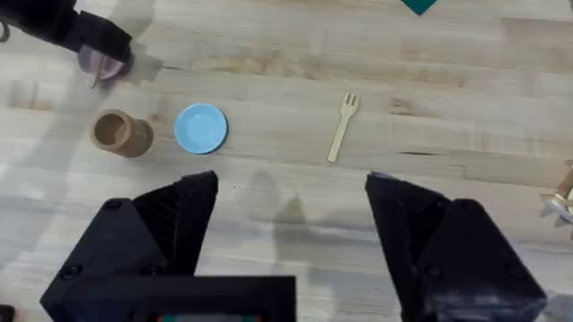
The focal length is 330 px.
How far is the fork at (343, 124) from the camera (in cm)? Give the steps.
Real size ≈ 10.8 cm
Edge pixels: (335, 160), (352, 93)
Size in the image = √((352 − 335)² + (160 − 93)²) = 69 px
Depth = focal length × real size / size in the image = 330 × 10.8 / 69 = 51.7 cm
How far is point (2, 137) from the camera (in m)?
0.508
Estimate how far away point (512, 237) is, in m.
0.465
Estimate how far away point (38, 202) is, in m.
0.489
